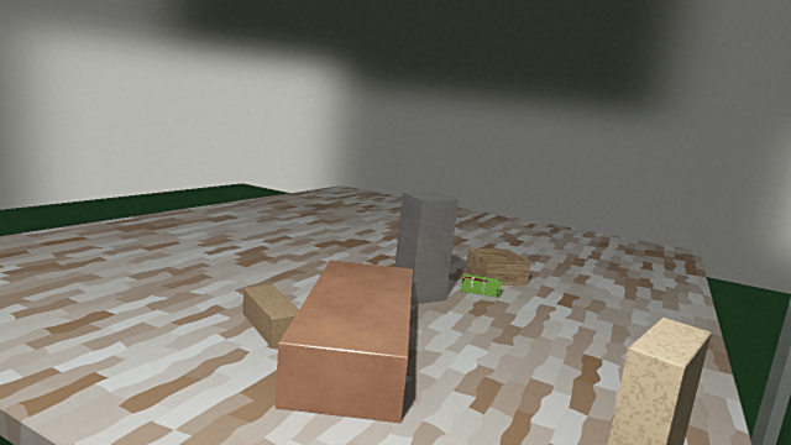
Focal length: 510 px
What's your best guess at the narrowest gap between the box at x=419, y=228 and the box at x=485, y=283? 4.8 cm
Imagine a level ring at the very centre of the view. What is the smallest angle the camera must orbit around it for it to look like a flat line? 12 degrees
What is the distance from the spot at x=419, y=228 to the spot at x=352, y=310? 21.5 cm
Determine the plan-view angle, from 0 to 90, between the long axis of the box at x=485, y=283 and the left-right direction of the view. 12 degrees
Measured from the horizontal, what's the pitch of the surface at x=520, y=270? 90 degrees
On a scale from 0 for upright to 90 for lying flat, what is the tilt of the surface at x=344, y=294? 90 degrees
